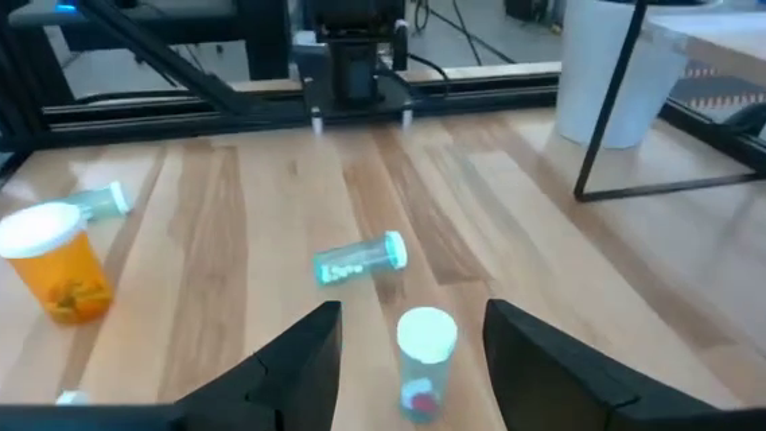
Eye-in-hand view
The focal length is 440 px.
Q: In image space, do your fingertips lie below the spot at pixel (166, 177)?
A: yes
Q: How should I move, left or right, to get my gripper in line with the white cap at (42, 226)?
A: left
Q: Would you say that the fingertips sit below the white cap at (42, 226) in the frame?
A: yes
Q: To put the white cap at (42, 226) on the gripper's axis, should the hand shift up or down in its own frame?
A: down
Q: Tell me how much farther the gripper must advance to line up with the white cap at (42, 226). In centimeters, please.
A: 14.0 cm
